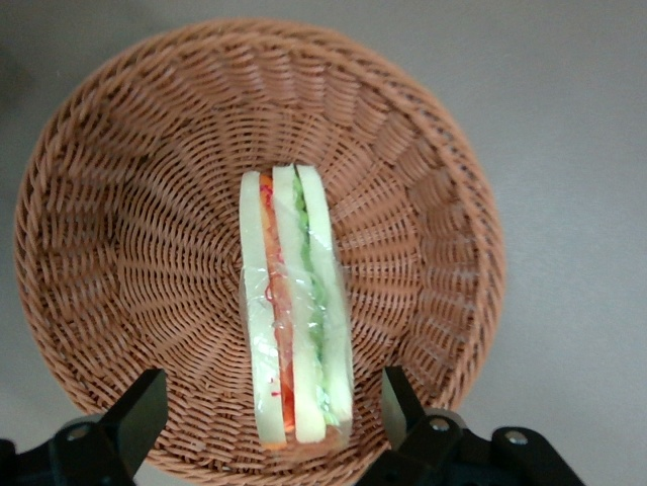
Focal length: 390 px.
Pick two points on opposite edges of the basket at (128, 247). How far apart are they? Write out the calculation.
Real span ≈ 29.1 cm
Opposite edges: (15, 252), (502, 252)
Apparent span = 502 − 15 = 487 px
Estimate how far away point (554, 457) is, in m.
0.095
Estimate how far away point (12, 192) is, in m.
0.288
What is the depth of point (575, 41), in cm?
25.0
